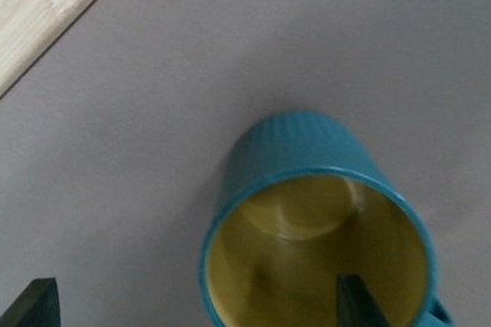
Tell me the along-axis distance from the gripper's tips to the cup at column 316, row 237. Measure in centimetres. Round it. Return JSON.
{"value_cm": 8}
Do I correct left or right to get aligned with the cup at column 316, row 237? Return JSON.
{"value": "right"}
